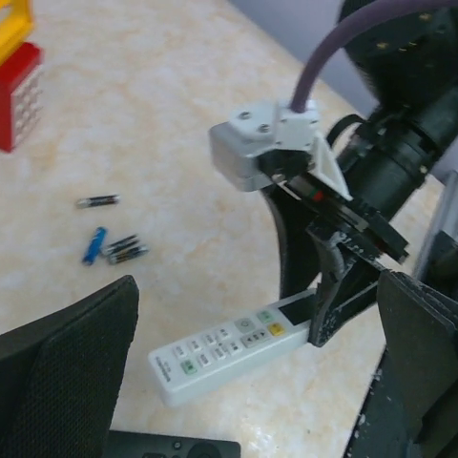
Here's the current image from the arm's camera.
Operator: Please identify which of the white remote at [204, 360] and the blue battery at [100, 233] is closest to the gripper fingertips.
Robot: The white remote
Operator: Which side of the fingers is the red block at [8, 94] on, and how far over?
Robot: Left by 23.6 cm
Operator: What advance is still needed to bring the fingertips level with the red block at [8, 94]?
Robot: 25.5 cm
